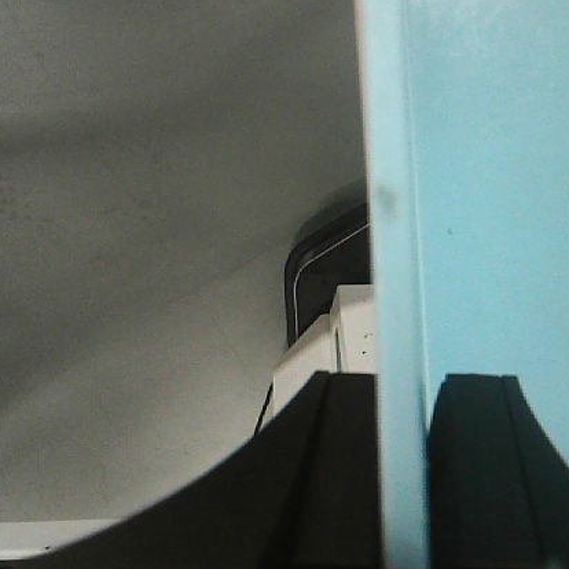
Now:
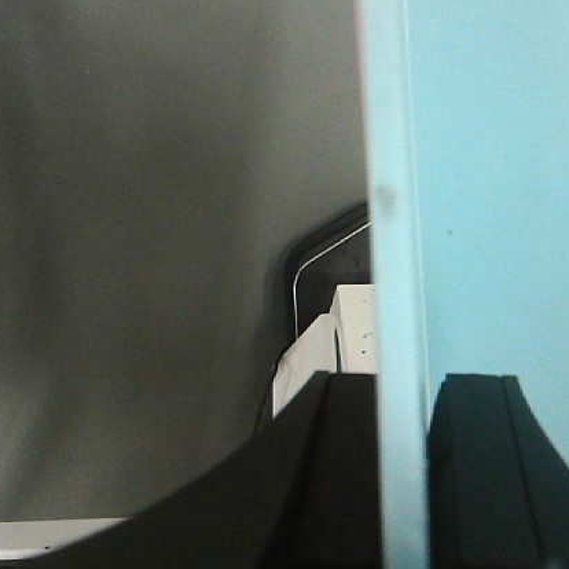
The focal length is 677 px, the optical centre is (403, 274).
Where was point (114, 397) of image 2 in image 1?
[116, 397]
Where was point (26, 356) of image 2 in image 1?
[29, 356]
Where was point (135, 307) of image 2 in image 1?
[136, 307]
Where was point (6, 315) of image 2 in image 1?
[8, 315]
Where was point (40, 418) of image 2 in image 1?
[42, 417]
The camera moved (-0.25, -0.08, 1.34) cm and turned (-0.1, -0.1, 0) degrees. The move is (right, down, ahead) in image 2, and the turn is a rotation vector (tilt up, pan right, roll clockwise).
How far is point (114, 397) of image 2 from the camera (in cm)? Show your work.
Match in image 1: (116, 397)
Lens distortion: small
With the camera's turn undone = (116, 397) rotated by (0.1, 0.1, 0) degrees = (117, 396)
Parallax in x = 117 − 114 = 3 px, too small to triangulate
Depth by eye ≈ 101.9 cm
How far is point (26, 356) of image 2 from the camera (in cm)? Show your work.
Match in image 1: (29, 356)
Lens distortion: small
With the camera's turn undone = (29, 356) rotated by (0.1, 0.1, 0) degrees = (31, 355)
Parallax in x = 31 − 26 = 5 px, too small to triangulate
Depth by eye ≈ 100.4 cm
